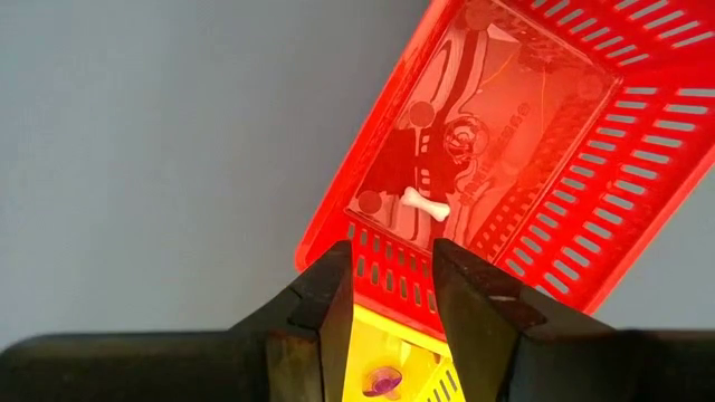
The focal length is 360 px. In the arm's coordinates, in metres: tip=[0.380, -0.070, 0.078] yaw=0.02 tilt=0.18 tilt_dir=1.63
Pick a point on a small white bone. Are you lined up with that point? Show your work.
Small white bone: pixel (413, 200)
Spot straight below the gripper: (377, 210)
Error right in the picture ~ 0.017 m
Error up in the picture ~ 0.006 m
Picture right, in the arm's axes = (cos(yaw), sin(yaw)) = (cos(0.02), sin(0.02)) = (1.000, 0.020)
Picture up, in the arm's axes = (-sin(yaw), cos(yaw)) = (-0.020, 1.000)
Move = error right * picture right + error up * picture up = 0.017 * (1.000, 0.020) + 0.006 * (-0.020, 1.000) = (0.017, 0.006) m
Target = tip + move = (0.380, -0.070) + (0.017, 0.006) = (0.397, -0.064) m
Distance to move = sqrt(0.017**2 + 0.006**2) = 0.018 m
Lined up (within 0.02 m)? 0.018 < 0.02, so yes
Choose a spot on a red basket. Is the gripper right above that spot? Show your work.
Red basket: pixel (540, 122)
Spot straight below the gripper: (377, 210)
Error right in the picture ~ 0.079 m
Error up in the picture ~ 0.044 m
Picture right, in the arm's axes = (cos(yaw), sin(yaw)) = (cos(0.02), sin(0.02)) = (1.000, 0.020)
Picture up, in the arm's axes = (-sin(yaw), cos(yaw)) = (-0.020, 1.000)
Move = error right * picture right + error up * picture up = 0.079 * (1.000, 0.020) + 0.044 * (-0.020, 1.000) = (0.078, 0.046) m
Target = tip + move = (0.380, -0.070) + (0.078, 0.046) = (0.458, -0.024) m
Distance to move = sqrt(0.078**2 + 0.046**2) = 0.091 m
Lined up (within 0.02 m)? 0.091 >= 0.02, so no
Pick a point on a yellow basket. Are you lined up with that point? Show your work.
Yellow basket: pixel (388, 345)
Spot straight below the gripper: (377, 210)
Error right in the picture ~ 0.006 m
Error up in the picture ~ -0.079 m
Picture right, in the arm's axes = (cos(yaw), sin(yaw)) = (cos(0.02), sin(0.02)) = (1.000, 0.020)
Picture up, in the arm's axes = (-sin(yaw), cos(yaw)) = (-0.020, 1.000)
Move = error right * picture right + error up * picture up = 0.006 * (1.000, 0.020) + (-0.079) * (-0.020, 1.000) = (0.008, -0.079) m
Target = tip + move = (0.380, -0.070) + (0.008, -0.079) = (0.388, -0.149) m
Distance to move = sqrt(0.008**2 + (-0.079)**2) = 0.079 m
Lined up (within 0.02 m)? 0.079 >= 0.02, so no
